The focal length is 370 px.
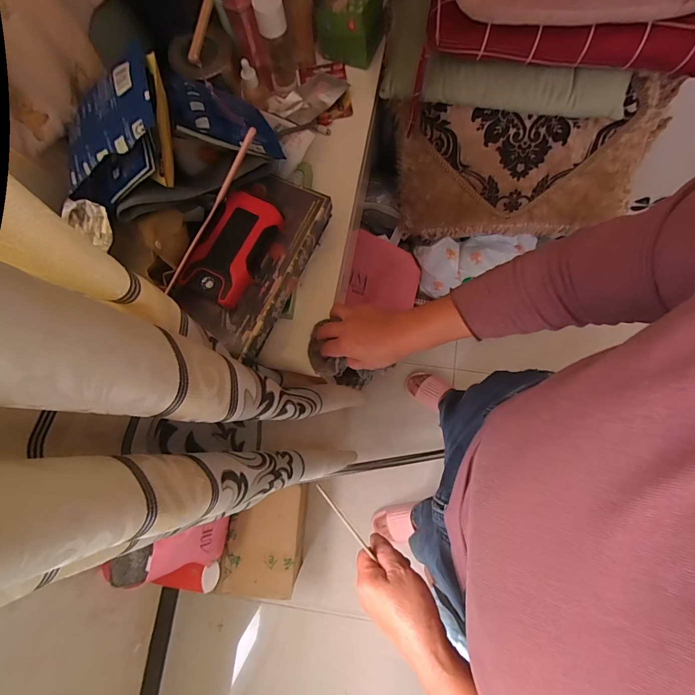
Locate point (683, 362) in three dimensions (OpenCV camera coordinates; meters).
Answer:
(0.141, 0.006, 0.157)

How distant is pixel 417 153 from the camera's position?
2.387ft

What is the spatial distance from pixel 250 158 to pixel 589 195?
614 millimetres

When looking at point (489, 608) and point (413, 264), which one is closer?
point (489, 608)

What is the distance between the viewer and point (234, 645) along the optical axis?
1915 mm

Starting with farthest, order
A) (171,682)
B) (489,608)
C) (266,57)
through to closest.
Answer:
(171,682) → (266,57) → (489,608)

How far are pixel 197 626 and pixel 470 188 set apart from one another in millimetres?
2244

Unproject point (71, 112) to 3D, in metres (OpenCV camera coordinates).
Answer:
(-0.354, -0.301, 0.478)

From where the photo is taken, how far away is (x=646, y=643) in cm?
13.7

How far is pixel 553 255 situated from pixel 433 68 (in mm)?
398

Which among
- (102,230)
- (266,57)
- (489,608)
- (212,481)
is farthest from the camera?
(266,57)

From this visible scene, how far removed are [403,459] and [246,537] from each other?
18.29 inches

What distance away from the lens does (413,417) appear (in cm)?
123.7

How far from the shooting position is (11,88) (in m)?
0.417

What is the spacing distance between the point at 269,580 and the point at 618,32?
125.1cm

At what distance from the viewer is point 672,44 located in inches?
20.15

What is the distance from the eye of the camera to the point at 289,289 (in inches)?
21.35

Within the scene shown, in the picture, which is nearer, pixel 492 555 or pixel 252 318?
pixel 492 555

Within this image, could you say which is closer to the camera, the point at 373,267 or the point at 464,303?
the point at 464,303

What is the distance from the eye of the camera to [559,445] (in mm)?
190

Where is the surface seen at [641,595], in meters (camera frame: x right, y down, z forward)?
(0.113, 0.096, 0.144)

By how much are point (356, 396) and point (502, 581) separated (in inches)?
25.76

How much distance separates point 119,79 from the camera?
0.417m
